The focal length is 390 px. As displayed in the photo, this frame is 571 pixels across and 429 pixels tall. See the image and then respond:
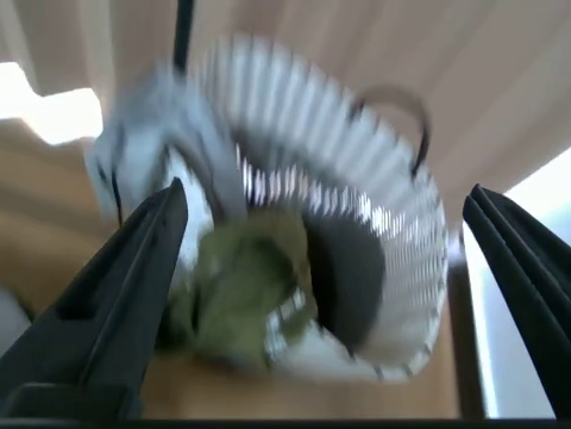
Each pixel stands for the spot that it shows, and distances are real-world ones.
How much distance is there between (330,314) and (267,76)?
1.572 ft

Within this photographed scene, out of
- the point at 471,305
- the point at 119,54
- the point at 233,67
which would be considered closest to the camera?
the point at 233,67

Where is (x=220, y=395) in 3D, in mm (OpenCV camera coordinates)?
(-125, 349, 746)

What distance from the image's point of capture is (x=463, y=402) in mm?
926

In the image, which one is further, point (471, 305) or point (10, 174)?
point (471, 305)

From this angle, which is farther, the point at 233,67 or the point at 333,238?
the point at 333,238

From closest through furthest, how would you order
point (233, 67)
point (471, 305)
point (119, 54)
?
point (233, 67) < point (119, 54) < point (471, 305)

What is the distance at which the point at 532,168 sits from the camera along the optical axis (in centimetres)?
86.1

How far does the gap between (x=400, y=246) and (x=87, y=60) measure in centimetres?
72.0

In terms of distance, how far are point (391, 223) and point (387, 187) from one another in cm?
6.1

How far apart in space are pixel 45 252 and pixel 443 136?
868 mm

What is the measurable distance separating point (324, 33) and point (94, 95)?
0.54m

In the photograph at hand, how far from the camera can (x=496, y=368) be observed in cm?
87.6

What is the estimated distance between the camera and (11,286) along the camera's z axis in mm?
712

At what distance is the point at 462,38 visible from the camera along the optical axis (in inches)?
27.24

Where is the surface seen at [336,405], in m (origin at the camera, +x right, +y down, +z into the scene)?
(0.114, 0.427, 0.852)

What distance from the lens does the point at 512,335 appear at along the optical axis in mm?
861

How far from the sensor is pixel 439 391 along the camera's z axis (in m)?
0.93

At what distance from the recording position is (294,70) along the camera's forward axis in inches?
23.42

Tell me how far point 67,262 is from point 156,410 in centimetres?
32.8

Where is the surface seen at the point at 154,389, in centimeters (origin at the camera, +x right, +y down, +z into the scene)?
(-24.1, 32.1, 71.2)

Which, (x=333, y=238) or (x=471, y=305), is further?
(x=471, y=305)

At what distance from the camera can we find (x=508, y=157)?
0.85 meters
